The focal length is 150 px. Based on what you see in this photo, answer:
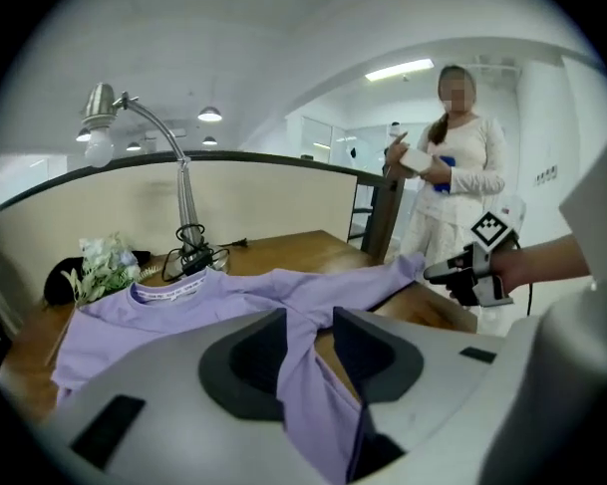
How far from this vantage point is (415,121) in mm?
1890

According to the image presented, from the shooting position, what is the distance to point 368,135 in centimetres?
283.9

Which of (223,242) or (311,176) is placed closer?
(223,242)

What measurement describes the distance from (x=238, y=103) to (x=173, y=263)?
4.225 m

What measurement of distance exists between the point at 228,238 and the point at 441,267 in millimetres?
552

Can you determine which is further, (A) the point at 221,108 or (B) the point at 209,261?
(A) the point at 221,108

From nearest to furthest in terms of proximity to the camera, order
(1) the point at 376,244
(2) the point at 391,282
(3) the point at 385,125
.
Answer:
(2) the point at 391,282 → (1) the point at 376,244 → (3) the point at 385,125

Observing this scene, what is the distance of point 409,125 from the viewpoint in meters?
2.016

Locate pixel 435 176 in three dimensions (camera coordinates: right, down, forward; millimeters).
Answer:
(546, -270, 469)

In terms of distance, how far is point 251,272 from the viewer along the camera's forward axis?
1.124 feet

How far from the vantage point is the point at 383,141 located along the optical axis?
2.591 m

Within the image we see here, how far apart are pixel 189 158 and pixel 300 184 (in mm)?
363

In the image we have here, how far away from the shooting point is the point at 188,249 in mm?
280

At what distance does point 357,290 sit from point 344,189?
1.614ft

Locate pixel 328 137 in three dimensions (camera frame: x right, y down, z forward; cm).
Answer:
(59.9, -256.0, 318.5)

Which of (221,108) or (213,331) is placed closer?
(213,331)

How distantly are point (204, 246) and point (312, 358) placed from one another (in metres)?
0.301

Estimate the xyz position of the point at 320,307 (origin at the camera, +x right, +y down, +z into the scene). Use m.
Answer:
(0.028, 0.111, 0.246)

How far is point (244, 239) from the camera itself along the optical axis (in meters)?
0.439

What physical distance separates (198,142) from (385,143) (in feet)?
17.120

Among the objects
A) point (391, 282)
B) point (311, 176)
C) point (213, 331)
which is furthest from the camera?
point (311, 176)

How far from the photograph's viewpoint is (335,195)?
623mm

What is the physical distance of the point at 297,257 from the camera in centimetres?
42.5
